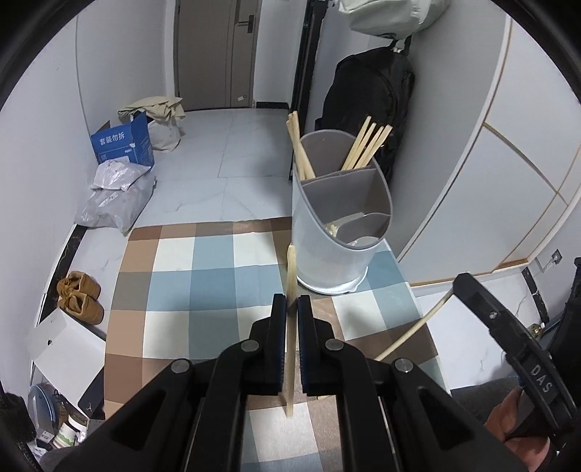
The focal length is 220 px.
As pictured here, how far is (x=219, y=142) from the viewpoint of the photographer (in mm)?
1446

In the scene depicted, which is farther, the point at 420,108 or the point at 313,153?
the point at 420,108

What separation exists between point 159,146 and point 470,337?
2130mm

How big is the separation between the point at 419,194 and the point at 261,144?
1316mm

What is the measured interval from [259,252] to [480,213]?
1.806ft

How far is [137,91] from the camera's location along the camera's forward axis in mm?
1118

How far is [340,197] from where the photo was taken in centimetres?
23.9

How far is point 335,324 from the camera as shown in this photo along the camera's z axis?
27.1 cm

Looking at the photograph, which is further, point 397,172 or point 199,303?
point 397,172

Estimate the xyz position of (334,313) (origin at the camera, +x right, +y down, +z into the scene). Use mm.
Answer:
(58, 87, 280)

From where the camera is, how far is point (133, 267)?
0.281 metres

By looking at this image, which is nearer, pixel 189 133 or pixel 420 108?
pixel 420 108

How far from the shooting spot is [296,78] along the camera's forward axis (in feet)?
5.441

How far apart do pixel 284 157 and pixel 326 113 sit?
2.912ft

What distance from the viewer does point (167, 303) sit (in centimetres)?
25.8

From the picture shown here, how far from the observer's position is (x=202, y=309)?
0.861ft

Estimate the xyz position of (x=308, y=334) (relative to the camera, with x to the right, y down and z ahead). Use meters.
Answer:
(0.007, 0.035, 0.084)

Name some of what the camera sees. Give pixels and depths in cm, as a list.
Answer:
- checked desk [218,276]: 29.7 cm
- pale wooden chopstick [291,291]: 12.6 cm
- grey utensil holder [338,232]: 21.9 cm
